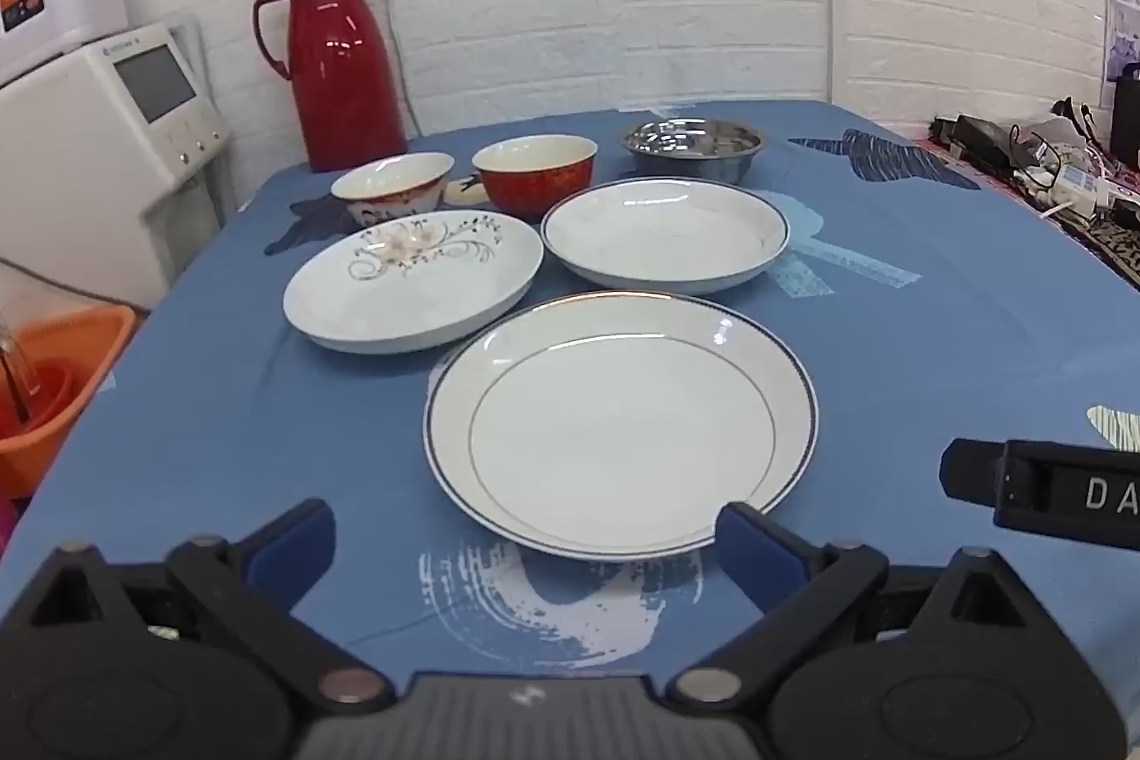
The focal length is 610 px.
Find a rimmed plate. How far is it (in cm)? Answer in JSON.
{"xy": [598, 426], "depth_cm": 28.9}
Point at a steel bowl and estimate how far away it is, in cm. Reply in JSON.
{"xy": [684, 137], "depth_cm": 57.4}
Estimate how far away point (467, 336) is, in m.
0.378
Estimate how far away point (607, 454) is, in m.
0.274
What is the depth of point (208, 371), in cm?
38.3
